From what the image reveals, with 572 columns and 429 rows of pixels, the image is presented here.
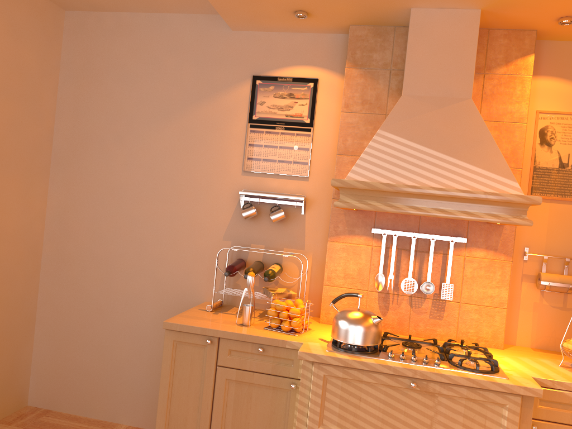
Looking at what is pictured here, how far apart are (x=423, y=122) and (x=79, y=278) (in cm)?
241

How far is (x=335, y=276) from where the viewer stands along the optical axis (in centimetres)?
284

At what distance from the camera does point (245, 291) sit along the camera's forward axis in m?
2.64

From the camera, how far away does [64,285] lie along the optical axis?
11.0 ft

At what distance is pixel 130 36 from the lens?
3.26 m

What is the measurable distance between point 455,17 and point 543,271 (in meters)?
1.45

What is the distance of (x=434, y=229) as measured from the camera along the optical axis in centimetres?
274

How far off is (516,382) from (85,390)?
2.65 meters

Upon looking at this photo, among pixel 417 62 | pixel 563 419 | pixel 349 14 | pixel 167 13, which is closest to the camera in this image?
pixel 563 419

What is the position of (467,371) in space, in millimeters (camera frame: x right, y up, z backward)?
(797, -689, -2172)

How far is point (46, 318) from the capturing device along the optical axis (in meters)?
3.37

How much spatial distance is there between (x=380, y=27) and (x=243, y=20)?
0.80 metres

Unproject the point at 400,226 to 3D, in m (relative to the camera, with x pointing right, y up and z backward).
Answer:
(0.64, -0.07, -2.77)

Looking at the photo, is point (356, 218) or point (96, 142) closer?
point (356, 218)

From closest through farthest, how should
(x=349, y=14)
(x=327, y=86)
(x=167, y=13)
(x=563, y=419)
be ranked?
(x=563, y=419)
(x=349, y=14)
(x=327, y=86)
(x=167, y=13)

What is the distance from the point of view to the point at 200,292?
315 centimetres

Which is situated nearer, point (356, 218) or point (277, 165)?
point (356, 218)

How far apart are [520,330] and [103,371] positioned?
260cm

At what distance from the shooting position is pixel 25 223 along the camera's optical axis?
3.19 metres

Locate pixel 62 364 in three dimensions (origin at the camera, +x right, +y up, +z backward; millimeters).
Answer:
(-1508, -1011, -3339)

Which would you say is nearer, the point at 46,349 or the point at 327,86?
the point at 327,86

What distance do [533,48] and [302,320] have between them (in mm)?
1900

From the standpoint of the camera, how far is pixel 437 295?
2.73 meters
